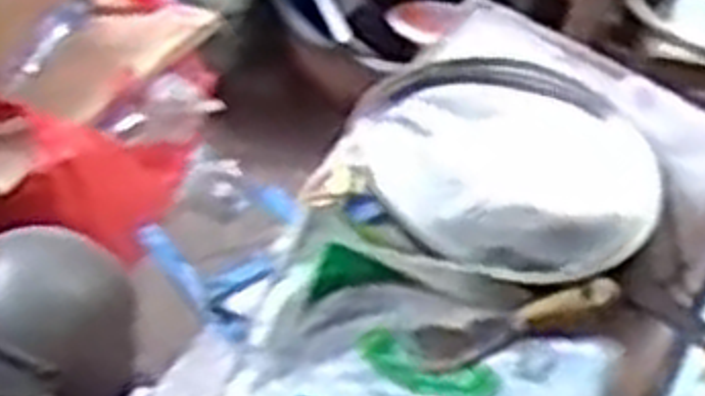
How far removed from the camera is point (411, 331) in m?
1.286

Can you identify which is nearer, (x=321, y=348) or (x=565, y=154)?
(x=321, y=348)

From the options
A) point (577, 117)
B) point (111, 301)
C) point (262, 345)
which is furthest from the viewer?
point (111, 301)

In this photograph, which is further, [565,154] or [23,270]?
[23,270]

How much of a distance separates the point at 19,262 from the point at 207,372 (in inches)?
21.38

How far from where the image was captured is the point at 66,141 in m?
1.948

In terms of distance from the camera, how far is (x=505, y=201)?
1397 mm

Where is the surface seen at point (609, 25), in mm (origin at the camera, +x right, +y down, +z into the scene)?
(408, -277, 2491)

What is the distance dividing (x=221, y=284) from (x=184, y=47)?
2.650 ft

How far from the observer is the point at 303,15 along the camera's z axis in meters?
2.469

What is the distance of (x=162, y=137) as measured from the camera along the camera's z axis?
2.032m

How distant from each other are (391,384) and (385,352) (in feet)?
0.096

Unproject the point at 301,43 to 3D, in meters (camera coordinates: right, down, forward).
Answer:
(-0.083, -0.252, 2.472)

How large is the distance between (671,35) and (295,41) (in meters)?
0.583

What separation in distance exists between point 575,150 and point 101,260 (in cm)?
59.0

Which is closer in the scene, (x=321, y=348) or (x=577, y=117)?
(x=321, y=348)

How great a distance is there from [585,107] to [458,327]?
10.24 inches

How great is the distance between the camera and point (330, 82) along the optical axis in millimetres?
2472

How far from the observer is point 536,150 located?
1.432 meters

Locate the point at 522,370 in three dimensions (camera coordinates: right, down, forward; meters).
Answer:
(0.136, 0.140, 1.261)

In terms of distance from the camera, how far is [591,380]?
1263 mm

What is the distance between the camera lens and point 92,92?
2.011 meters

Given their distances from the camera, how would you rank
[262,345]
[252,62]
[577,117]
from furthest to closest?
[252,62], [577,117], [262,345]
